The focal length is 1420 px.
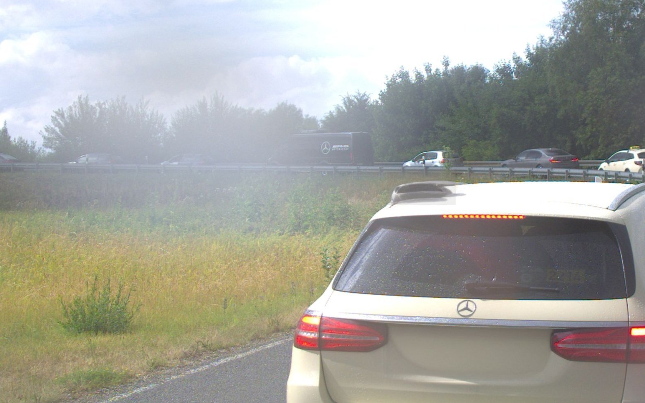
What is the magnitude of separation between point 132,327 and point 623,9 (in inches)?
2644

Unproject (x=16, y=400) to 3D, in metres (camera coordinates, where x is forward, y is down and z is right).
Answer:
(10.00, 1.40, -2.16)

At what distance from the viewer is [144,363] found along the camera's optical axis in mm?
11683

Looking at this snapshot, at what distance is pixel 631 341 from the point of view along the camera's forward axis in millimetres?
5400

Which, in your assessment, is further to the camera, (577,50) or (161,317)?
(577,50)

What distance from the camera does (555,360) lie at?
548 centimetres

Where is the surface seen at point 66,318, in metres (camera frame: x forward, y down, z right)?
(15.58, 1.28, -2.82)

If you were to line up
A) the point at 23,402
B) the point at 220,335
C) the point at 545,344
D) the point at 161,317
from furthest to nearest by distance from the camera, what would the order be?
the point at 161,317 → the point at 220,335 → the point at 23,402 → the point at 545,344

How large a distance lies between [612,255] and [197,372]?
6045 mm

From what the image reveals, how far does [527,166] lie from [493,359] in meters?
61.7

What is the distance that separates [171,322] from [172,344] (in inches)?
87.1

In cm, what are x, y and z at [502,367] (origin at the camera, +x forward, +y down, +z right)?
(557, 65, 71)

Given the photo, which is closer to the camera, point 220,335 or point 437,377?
point 437,377

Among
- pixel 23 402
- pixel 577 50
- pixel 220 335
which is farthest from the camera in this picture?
pixel 577 50

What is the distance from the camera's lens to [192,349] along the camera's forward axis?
41.3ft

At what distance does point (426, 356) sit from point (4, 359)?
24.7 ft

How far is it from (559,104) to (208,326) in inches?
2622

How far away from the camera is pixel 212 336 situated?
1374 cm

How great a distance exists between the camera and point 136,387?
33.8ft

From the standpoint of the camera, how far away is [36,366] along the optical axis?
1204cm

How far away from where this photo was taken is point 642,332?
5443mm

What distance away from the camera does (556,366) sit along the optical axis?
5495 millimetres

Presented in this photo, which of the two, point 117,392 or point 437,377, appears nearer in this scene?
point 437,377
